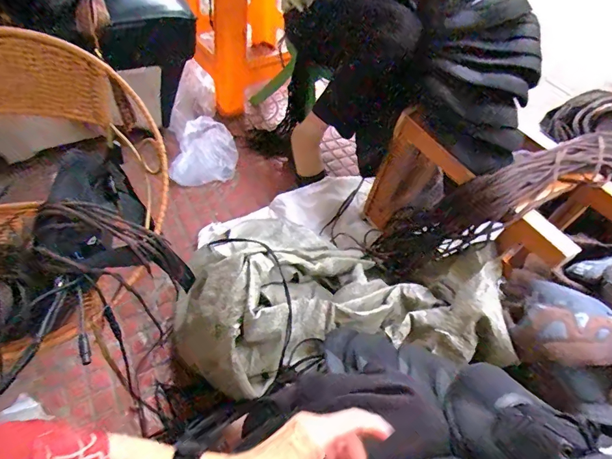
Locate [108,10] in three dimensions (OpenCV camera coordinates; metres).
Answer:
(-0.419, -0.463, 0.808)

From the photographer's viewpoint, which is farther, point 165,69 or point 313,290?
point 165,69

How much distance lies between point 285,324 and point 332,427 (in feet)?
0.911

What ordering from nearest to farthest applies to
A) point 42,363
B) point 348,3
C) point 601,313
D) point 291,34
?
point 601,313 → point 42,363 → point 348,3 → point 291,34

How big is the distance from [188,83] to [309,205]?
0.519 metres

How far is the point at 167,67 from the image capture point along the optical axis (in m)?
1.028

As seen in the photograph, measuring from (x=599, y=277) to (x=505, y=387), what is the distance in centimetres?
27.7

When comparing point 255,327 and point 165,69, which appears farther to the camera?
point 165,69

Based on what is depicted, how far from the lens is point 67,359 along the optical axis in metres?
0.718

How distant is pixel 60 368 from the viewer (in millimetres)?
716

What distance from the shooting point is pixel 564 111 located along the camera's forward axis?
1.004 m

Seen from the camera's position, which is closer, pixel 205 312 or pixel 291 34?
pixel 205 312

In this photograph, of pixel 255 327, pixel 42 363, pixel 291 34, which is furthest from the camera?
pixel 291 34

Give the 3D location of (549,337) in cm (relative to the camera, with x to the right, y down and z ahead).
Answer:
(35.5, 15.8, 61.9)

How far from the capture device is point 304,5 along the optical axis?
33.08 inches

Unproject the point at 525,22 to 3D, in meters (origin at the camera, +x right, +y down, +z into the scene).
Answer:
(0.356, -0.339, 0.687)

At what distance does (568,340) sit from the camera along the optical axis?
1.993 feet

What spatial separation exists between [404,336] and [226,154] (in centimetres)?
65.3

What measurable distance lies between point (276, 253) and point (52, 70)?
43.7 cm

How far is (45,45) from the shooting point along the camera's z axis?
52.8cm

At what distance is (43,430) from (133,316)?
0.520 metres

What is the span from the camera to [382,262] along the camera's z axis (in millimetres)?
833

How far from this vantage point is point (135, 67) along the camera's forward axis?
965 mm
